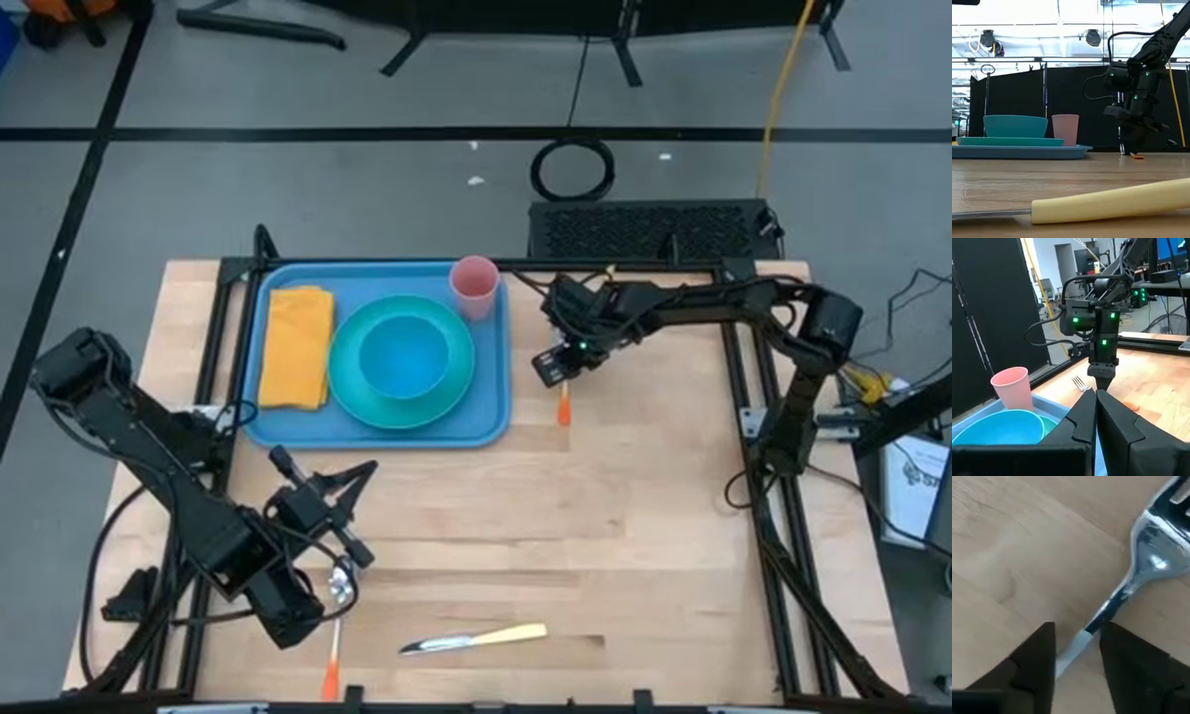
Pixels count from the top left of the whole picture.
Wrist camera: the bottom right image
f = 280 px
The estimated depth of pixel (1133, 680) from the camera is 7.7 centimeters.
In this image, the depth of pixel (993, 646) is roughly 11.4 centimeters.
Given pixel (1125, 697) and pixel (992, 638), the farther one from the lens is pixel (992, 638).
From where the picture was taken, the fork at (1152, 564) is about 9.8 centimeters away.
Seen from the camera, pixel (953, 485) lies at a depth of 10.5 centimeters.
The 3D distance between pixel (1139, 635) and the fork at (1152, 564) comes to 2.6 centimeters.
